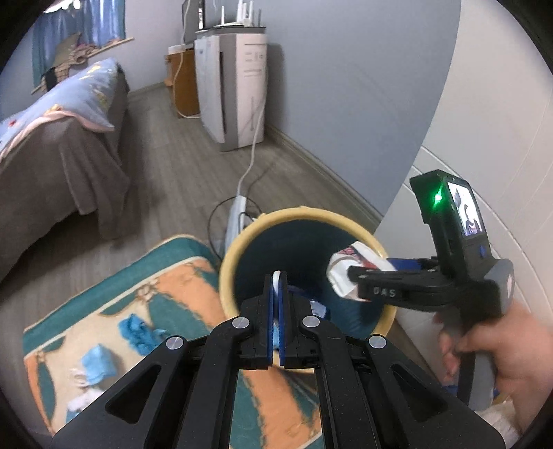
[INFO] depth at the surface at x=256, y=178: 83.2 centimetres
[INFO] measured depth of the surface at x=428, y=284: 11.0 centimetres
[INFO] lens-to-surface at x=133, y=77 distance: 176.2 centimetres
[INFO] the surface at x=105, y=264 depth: 53.5 centimetres
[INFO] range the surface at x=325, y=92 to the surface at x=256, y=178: 42.7 centimetres
